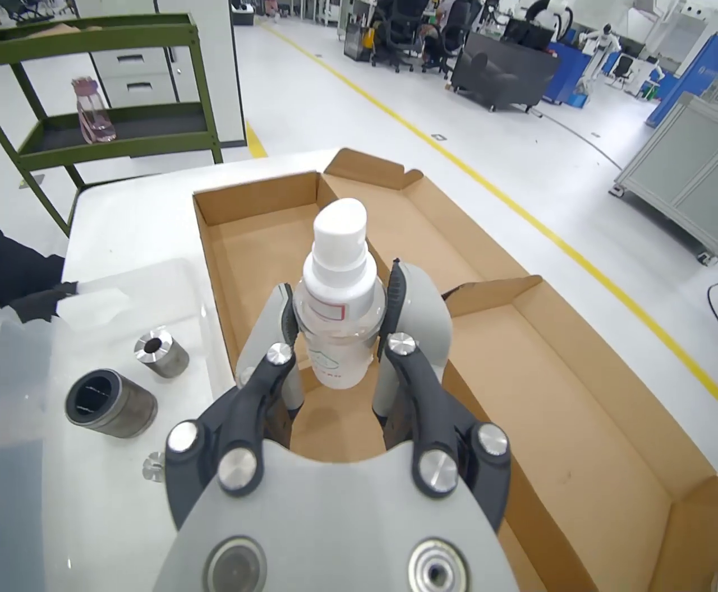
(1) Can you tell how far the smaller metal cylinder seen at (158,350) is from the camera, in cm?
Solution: 27.5 cm
